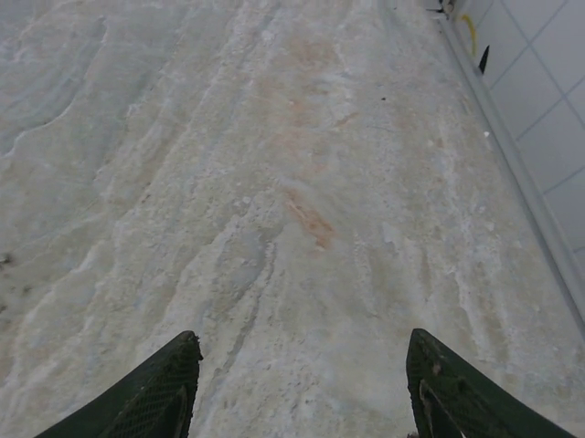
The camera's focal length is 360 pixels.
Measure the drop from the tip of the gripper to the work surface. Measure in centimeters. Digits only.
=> 13.7
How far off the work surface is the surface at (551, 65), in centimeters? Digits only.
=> 2.6
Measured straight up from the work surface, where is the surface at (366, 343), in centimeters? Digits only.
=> 0.0
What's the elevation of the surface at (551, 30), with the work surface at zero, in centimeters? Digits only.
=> 4.2
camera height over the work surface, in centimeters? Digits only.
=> 23.6
